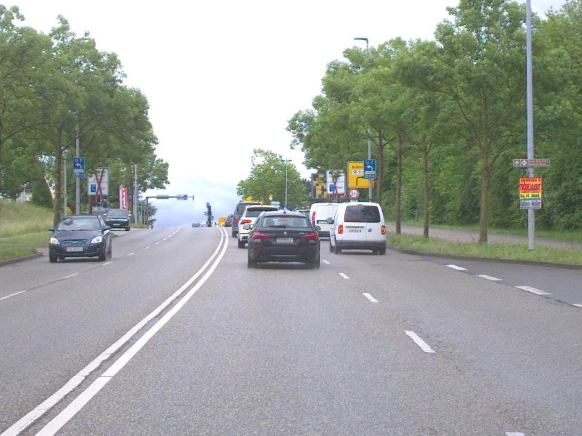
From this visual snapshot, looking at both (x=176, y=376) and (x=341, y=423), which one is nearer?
(x=341, y=423)

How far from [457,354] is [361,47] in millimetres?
61794

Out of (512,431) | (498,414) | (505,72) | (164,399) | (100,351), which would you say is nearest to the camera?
(512,431)

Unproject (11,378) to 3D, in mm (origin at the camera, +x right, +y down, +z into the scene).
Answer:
(-2524, 1438, 14031)

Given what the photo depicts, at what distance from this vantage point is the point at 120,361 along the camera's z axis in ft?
49.8

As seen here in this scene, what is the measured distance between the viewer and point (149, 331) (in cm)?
1898

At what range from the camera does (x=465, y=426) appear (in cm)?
1107

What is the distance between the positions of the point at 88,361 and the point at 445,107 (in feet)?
105

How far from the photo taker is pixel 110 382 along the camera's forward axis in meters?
13.3

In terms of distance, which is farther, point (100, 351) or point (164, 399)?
point (100, 351)

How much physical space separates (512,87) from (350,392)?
3842 centimetres

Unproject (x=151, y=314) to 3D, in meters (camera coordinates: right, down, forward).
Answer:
(-1.95, 1.34, 21.78)

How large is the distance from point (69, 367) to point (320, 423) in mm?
4619

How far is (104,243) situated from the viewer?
162ft

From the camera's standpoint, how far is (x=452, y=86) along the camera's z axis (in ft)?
153

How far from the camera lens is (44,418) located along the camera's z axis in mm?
11118

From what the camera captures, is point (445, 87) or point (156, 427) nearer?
point (156, 427)

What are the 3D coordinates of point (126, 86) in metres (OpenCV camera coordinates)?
(-7.99, -6.34, 75.50)

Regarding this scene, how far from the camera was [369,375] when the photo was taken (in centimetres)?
1400

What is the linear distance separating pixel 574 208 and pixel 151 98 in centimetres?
2144

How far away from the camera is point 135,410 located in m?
11.6

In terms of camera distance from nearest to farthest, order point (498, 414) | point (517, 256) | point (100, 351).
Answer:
point (498, 414)
point (100, 351)
point (517, 256)

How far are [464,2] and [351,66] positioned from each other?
29.9 meters
